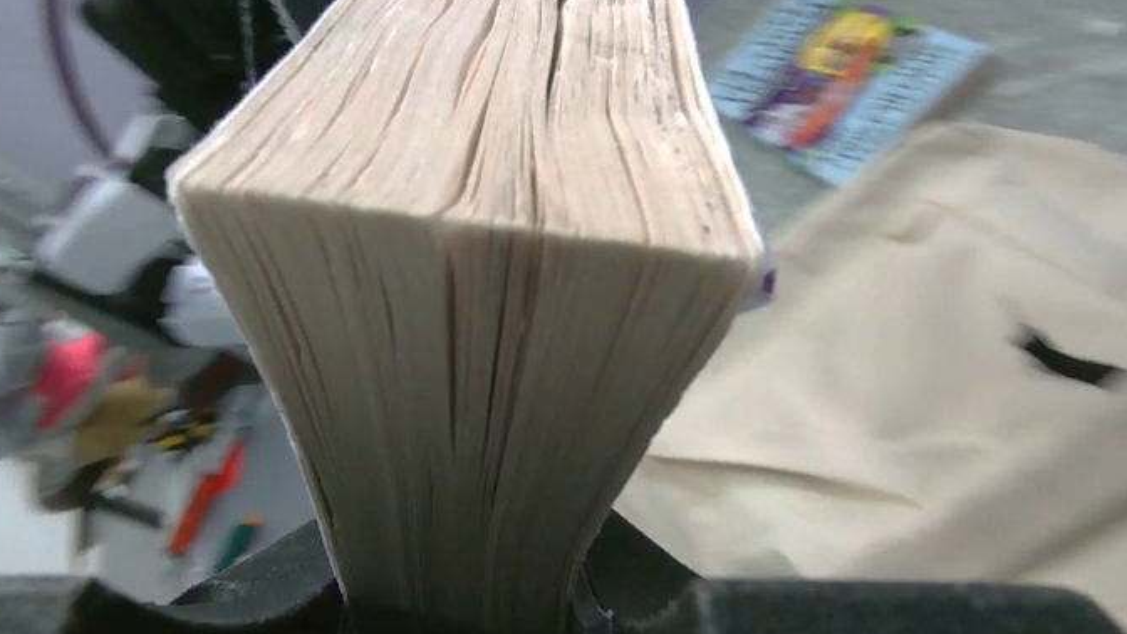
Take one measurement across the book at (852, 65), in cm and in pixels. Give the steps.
Physical size ≈ 14.0 cm
Endpoints: (791, 160), (889, 10)
Size in pixels = √((889 − 791)² + (160 − 10)²) = 179 px
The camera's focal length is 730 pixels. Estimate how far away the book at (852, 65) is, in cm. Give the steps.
Distance from the camera = focal length × physical size ÷ size in pixels = 730 × 14.0 ÷ 179 = 57.1 cm
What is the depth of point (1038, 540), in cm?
31.9
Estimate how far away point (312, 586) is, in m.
0.07
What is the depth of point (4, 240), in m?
0.81
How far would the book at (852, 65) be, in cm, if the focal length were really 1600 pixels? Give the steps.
Distance from the camera = focal length × physical size ÷ size in pixels = 1600 × 14.0 ÷ 179 = 125.1 cm
